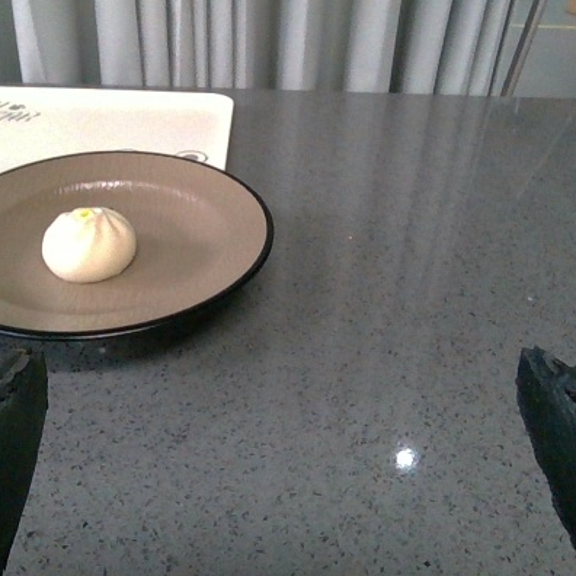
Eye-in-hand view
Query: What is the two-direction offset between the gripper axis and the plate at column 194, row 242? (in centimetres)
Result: Left 2.9 cm, down 13.2 cm
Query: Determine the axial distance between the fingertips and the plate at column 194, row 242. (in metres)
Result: 0.263 m
